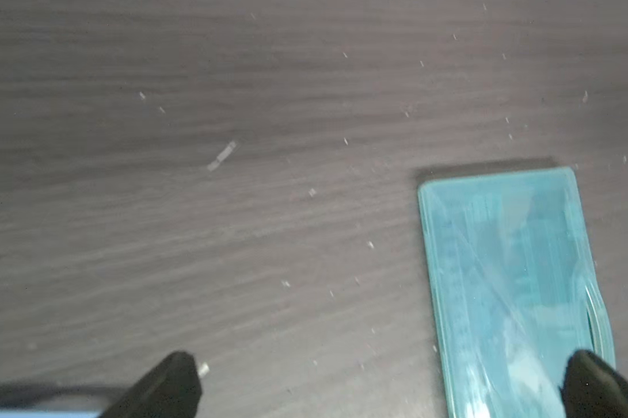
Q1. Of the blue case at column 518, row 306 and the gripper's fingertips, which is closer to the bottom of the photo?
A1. The gripper's fingertips are closer to the bottom edge than the blue case at column 518, row 306.

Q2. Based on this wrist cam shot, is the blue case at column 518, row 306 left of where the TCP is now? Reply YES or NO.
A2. NO.

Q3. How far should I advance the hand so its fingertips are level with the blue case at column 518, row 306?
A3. About 16.2 cm along the axis.

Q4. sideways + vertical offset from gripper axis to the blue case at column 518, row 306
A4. Shift 12.0 cm right and 14.9 cm down.

